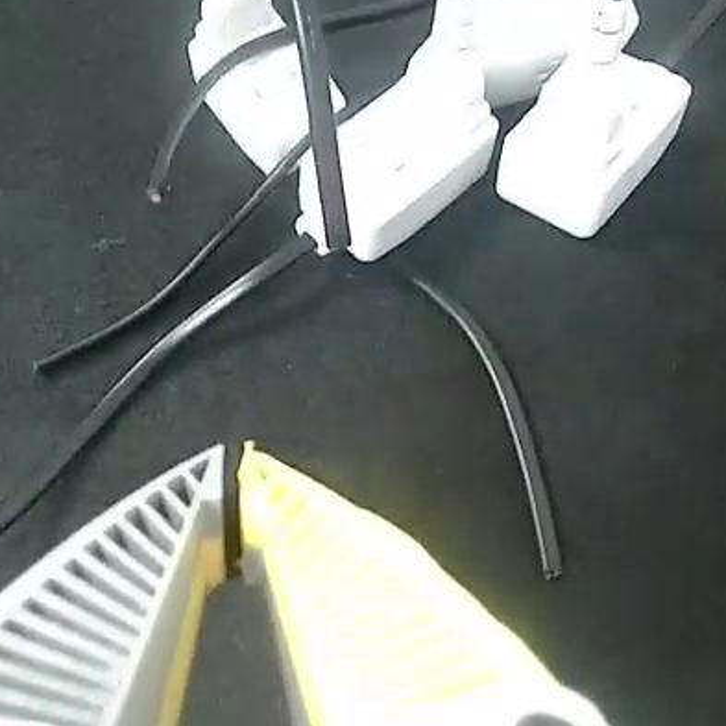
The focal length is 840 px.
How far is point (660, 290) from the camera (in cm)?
20.5
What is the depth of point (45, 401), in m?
0.213
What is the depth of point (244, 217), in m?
0.228
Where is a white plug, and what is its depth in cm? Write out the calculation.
Pixel: (610, 111)
Edge pixels: (537, 214), (641, 62)
Apparent size = √((641 − 537)² + (214 − 62)²) = 184 px
Real size ≈ 4.8 cm
Distance = focal length × real size / apparent size = 840 × 4.8 / 184 = 21.9 cm
